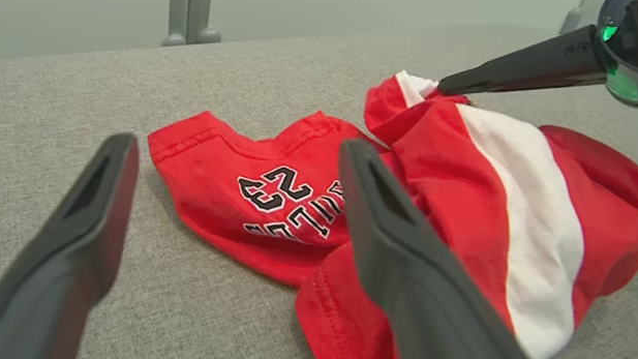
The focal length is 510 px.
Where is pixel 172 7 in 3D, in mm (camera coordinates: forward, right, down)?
(709, -217, -257)

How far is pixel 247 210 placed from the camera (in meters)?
0.246

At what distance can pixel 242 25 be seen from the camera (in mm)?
817

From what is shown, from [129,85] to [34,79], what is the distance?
0.072m

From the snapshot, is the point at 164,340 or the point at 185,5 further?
the point at 185,5

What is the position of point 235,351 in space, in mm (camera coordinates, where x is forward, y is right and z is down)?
(212, -35, 71)

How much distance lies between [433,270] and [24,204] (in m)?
0.228

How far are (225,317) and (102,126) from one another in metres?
0.157

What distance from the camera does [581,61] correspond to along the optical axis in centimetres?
26.1

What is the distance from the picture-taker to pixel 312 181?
274 mm

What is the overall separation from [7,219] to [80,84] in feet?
0.484

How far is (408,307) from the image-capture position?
0.082 metres

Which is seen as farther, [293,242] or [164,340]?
[293,242]

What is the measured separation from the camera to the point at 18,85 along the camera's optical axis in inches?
12.88

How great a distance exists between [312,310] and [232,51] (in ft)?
0.900

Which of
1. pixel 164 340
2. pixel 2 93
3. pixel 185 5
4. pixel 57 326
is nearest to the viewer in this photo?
pixel 57 326

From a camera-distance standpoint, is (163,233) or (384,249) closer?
(384,249)

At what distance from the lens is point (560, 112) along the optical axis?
0.449 m

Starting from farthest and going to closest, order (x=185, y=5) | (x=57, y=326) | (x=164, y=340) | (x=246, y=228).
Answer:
(x=185, y=5)
(x=246, y=228)
(x=164, y=340)
(x=57, y=326)

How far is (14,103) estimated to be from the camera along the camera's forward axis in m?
0.305

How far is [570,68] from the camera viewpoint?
0.873 ft

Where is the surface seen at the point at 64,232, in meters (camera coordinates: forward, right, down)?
(0.076, -0.041, 0.009)

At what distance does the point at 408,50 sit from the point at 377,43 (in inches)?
1.19
